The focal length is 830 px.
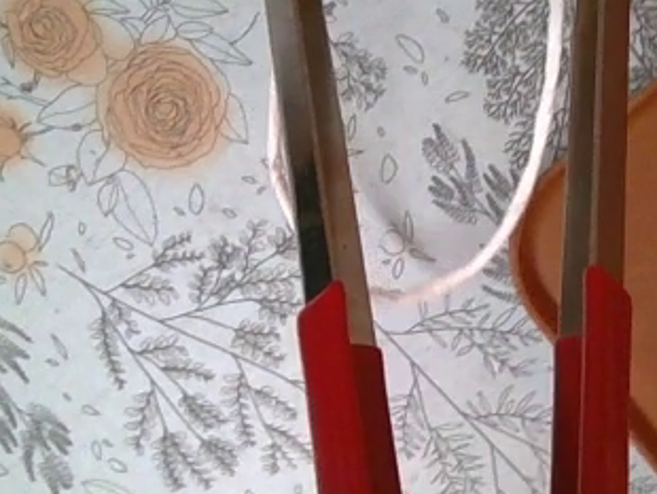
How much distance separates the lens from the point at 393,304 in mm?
275

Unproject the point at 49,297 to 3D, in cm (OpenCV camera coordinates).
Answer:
(-9.1, 1.7, 29.0)

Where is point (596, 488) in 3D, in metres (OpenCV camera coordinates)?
(0.025, 0.023, 0.074)

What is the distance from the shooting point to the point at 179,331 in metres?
0.285

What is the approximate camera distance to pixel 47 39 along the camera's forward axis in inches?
10.99

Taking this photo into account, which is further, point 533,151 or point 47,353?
point 47,353

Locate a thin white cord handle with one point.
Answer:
[549,83]

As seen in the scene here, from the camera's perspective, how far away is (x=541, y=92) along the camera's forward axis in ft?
0.856

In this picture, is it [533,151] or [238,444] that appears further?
[238,444]

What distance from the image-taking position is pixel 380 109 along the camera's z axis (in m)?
0.268

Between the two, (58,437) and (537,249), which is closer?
(537,249)

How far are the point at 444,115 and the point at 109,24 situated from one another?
0.356ft

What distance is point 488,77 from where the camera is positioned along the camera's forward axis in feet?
0.862

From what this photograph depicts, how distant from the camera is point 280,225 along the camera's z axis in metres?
0.277

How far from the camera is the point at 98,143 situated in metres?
0.281

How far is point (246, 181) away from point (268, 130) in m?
0.018

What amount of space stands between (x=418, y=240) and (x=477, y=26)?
0.070 metres

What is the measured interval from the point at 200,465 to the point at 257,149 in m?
0.110
